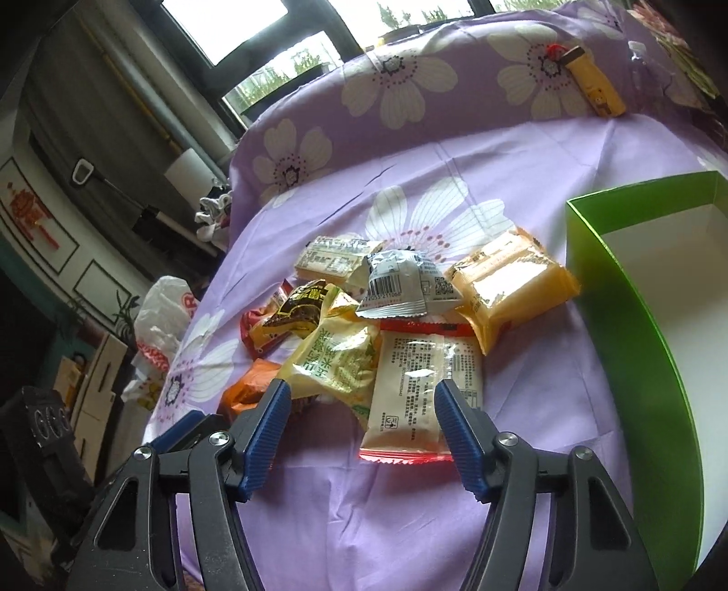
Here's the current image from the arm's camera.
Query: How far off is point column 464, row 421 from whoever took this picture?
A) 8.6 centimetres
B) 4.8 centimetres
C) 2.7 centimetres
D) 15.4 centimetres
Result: A
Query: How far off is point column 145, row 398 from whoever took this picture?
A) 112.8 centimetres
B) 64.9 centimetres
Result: B
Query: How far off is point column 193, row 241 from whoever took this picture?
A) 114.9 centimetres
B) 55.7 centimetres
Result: A
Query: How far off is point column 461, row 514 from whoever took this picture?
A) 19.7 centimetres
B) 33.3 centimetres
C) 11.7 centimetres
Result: C
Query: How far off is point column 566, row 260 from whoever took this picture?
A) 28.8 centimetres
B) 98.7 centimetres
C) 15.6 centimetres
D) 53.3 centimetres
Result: C
